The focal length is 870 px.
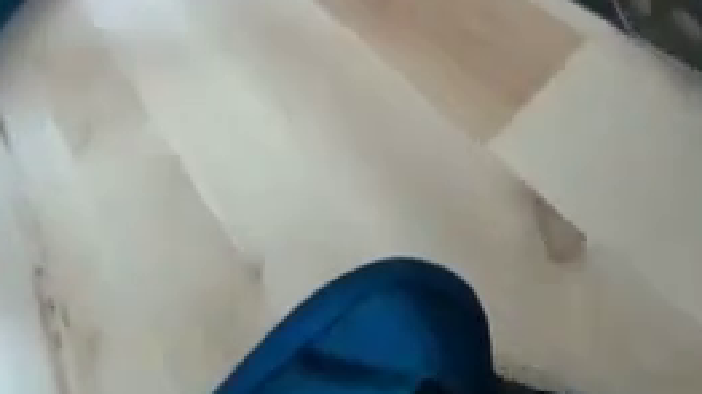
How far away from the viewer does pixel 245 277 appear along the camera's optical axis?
0.323 m

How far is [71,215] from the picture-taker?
0.424 meters

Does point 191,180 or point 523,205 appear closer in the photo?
point 523,205

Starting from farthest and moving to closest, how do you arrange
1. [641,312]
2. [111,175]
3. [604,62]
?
[111,175] → [604,62] → [641,312]

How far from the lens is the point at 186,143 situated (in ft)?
1.285

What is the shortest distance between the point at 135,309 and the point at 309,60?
124 mm

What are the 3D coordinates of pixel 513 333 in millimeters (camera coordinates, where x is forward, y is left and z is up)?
(240, -46, -39)

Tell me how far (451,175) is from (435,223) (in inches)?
0.69

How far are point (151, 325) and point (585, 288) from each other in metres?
0.182

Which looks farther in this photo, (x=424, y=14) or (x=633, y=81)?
(x=424, y=14)

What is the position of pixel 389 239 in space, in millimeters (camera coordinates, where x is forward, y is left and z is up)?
(287, -13, -15)

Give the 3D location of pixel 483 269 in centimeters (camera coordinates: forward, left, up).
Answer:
(25.7, -4.0, -2.2)

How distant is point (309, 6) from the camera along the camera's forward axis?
0.382 metres

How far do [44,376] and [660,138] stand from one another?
0.271 metres

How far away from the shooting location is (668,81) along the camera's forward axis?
0.248 meters

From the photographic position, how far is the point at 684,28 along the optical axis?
217mm

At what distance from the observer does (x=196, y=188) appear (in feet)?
1.213

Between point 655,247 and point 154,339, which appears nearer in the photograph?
point 655,247

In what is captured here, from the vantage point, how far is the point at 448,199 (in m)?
0.279

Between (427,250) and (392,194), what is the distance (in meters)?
0.030

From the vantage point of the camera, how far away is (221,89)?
39.5 centimetres

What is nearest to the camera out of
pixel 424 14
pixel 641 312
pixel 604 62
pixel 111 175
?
pixel 641 312

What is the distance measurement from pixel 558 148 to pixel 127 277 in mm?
197
